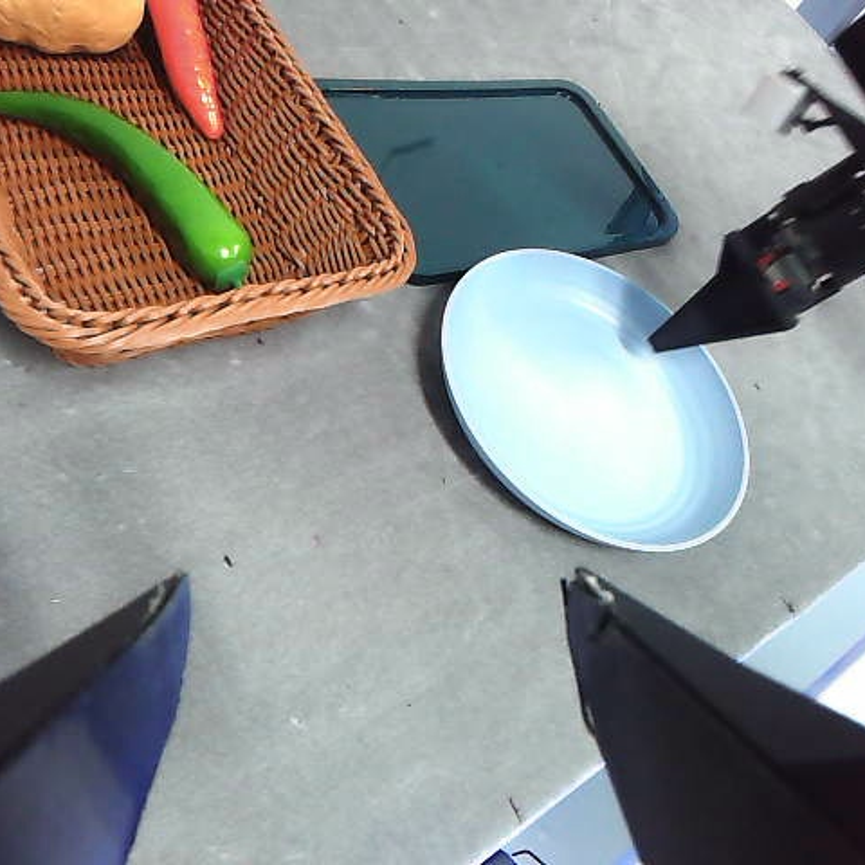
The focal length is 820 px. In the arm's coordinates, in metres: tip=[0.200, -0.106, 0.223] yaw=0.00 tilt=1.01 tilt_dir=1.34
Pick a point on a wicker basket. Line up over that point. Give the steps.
Wicker basket: pixel (334, 236)
Where the gripper would land: (178, 850)
Offset right in the picture ~ 0.033 m
Offset up in the picture ~ 0.277 m
Picture right, in the arm's axes = (cos(yaw), sin(yaw)) = (cos(0.00), sin(0.00)) = (1.000, 0.000)
Picture up, in the arm's axes = (-sin(yaw), cos(yaw)) = (0.000, 1.000)
Move = offset right * picture right + offset up * picture up = 0.033 * (1.000, 0.000) + 0.277 * (0.000, 1.000) = (0.033, 0.277) m
New position = tip + move = (0.200, -0.106) + (0.033, 0.277) = (0.233, 0.171) m
Length of the move = sqrt(0.033**2 + 0.277**2) = 0.279 m
Lined up already (within 0.02 m)? 0.279 >= 0.02, so no
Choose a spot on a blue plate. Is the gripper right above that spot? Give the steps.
Blue plate: pixel (584, 453)
Where the gripper would land: (178, 850)
Offset right in the picture ~ 0.197 m
Offset up in the picture ~ 0.210 m
Picture right, in the arm's axes = (cos(yaw), sin(yaw)) = (cos(0.00), sin(0.00)) = (1.000, 0.000)
Picture up, in the arm's axes = (-sin(yaw), cos(yaw)) = (0.000, 1.000)
Move = offset right * picture right + offset up * picture up = 0.197 * (1.000, 0.000) + 0.210 * (0.000, 1.000) = (0.197, 0.210) m
New position = tip + move = (0.200, -0.106) + (0.197, 0.210) = (0.397, 0.104) m
Length of the move = sqrt(0.197**2 + 0.210**2) = 0.288 m
Lined up (within 0.02 m)? 0.288 >= 0.02, so no
